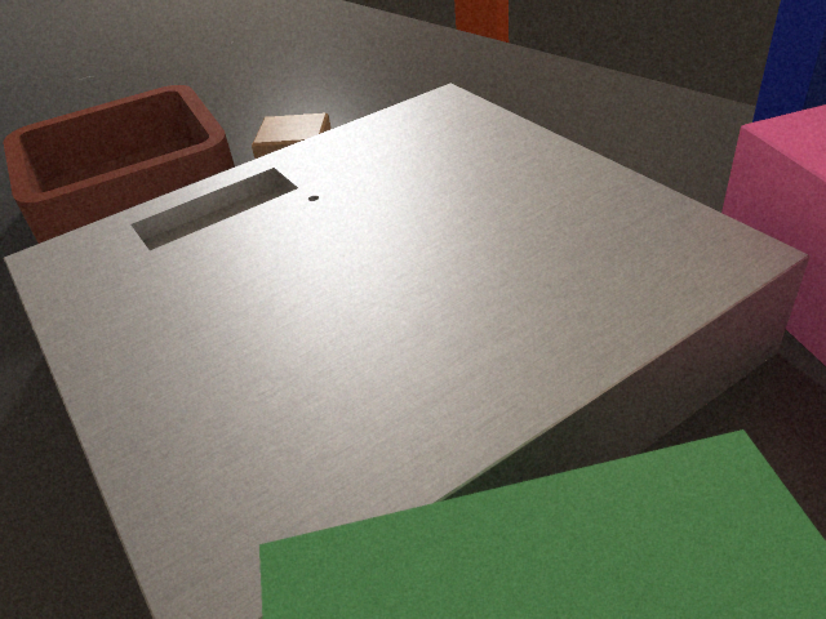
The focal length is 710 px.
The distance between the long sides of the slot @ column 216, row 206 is 2 cm.
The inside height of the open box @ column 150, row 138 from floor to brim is 3 cm.
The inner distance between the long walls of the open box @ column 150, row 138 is 7 cm.
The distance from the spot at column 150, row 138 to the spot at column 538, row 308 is 28 cm.
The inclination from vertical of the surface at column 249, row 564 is 90°.
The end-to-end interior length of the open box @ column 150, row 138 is 8 cm.
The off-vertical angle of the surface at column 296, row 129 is 90°.
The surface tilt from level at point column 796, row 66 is 90°.
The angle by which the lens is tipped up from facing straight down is 49°.
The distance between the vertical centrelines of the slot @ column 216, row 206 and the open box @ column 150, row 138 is 11 cm.
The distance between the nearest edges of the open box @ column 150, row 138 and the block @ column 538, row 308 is 4 cm.
